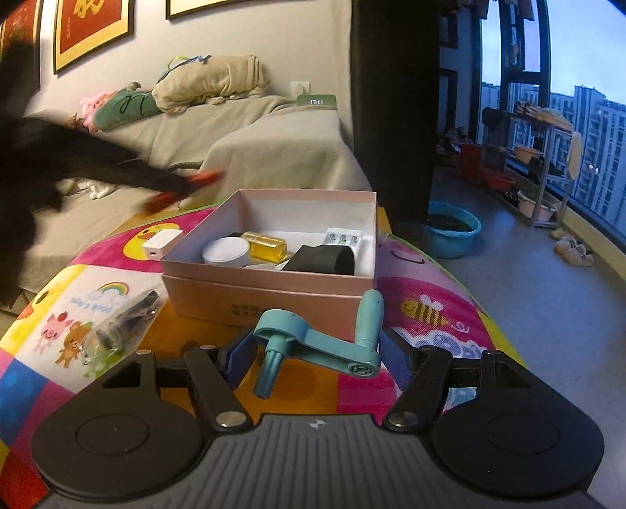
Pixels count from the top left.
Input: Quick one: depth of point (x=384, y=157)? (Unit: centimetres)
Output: 89.0
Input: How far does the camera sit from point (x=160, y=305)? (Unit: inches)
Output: 11.5
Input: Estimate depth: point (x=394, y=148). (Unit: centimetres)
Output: 88.6
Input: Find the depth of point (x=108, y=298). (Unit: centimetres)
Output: 29.7
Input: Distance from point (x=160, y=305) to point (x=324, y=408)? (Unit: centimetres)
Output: 21.4
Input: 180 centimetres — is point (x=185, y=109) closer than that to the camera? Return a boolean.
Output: True
